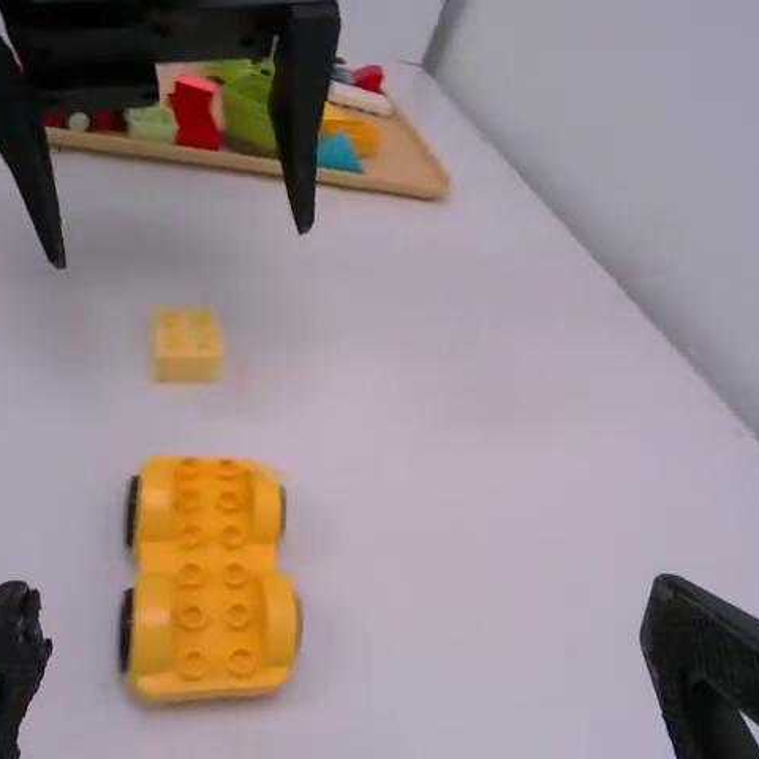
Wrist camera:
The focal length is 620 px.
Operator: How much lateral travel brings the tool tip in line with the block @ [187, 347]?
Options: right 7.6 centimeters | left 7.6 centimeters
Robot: left 7.6 centimeters
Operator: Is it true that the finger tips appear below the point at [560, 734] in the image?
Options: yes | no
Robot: no
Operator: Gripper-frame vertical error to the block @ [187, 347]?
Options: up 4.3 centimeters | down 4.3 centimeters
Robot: down 4.3 centimeters
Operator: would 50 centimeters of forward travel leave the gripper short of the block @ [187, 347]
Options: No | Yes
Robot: No
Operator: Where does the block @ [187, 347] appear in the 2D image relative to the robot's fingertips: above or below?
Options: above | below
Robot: above
